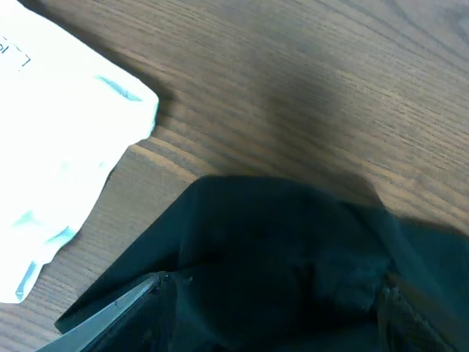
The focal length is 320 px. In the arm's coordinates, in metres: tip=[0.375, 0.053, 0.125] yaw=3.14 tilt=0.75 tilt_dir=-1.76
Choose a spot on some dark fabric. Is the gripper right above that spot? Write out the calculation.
Dark fabric: pixel (282, 257)
Spot straight below the gripper: (238, 276)
Gap right in the image ≈ 0.030 m
Gap up in the image ≈ 0.013 m
Image right, in the arm's axes = (cos(yaw), sin(yaw)) = (cos(3.14), sin(3.14)) = (-1.000, 0.002)
Image up, in the arm's axes = (-sin(yaw), cos(yaw)) = (-0.002, -1.000)
Move = gap right × image right + gap up × image up = 0.030 × (-1.000, 0.002) + 0.013 × (-0.002, -1.000) = (-0.030, -0.013) m
Goal = tip + move = (0.375, 0.053) + (-0.030, -0.013) = (0.345, 0.040) m
Length of the move = √((-0.030)² + (-0.013)²) = 0.033 m
Lined up (within 0.02 m)? 0.033 ≥ 0.02, so no
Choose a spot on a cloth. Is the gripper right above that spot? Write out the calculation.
Cloth: pixel (57, 109)
Spot straight below the gripper: (238, 276)
Gap right in the image ≈ -0.118 m
Gap up in the image ≈ 0.099 m
Image right, in the arm's axes = (cos(yaw), sin(yaw)) = (cos(3.14), sin(3.14)) = (-1.000, 0.002)
Image up, in the arm's axes = (-sin(yaw), cos(yaw)) = (-0.002, -1.000)
Move = gap right × image right + gap up × image up = -0.118 × (-1.000, 0.002) + 0.099 × (-0.002, -1.000) = (0.118, -0.099) m
Goal = tip + move = (0.375, 0.053) + (0.118, -0.099) = (0.493, -0.046) m
Length of the move = √(0.118² + (-0.099)²) = 0.154 m
Lined up (within 0.02 m)? 0.154 ≥ 0.02, so no
